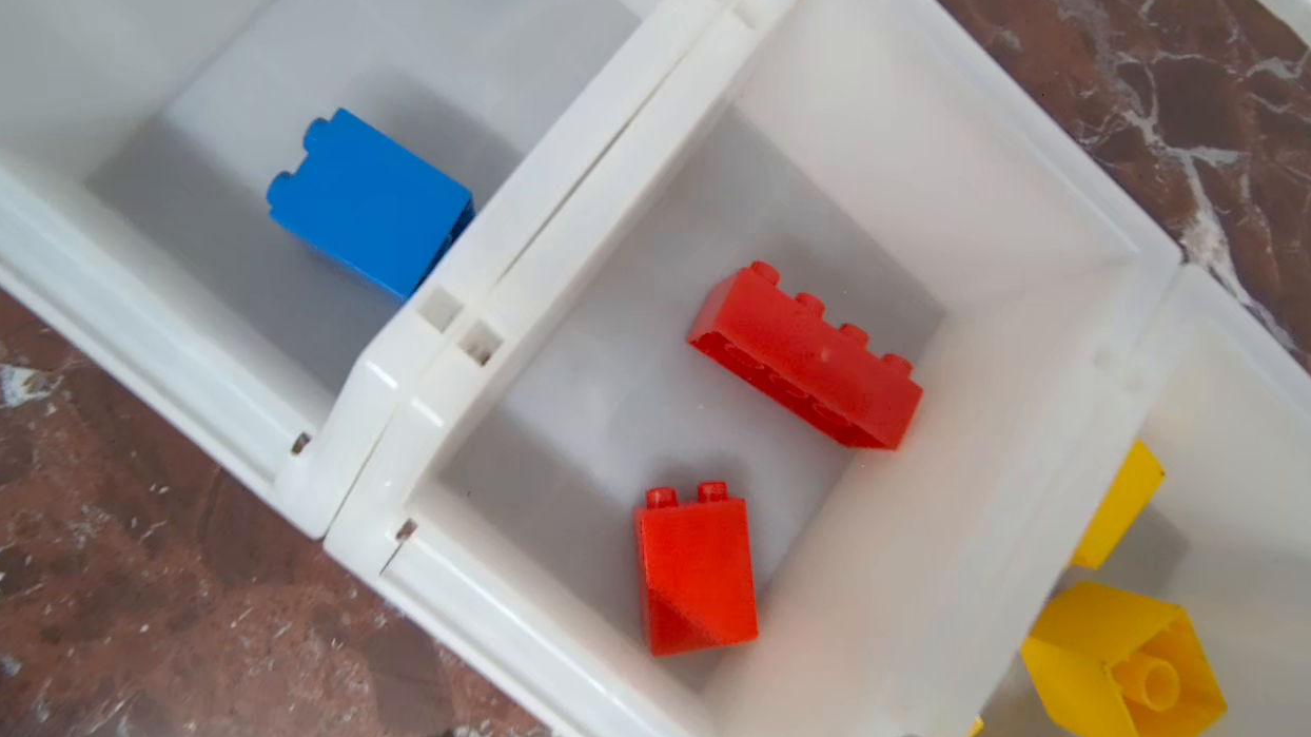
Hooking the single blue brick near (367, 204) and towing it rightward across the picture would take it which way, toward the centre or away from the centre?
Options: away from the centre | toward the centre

toward the centre

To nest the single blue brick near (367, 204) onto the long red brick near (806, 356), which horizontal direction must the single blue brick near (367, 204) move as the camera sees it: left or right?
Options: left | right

right

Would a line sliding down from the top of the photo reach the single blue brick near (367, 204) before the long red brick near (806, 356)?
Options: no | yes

yes

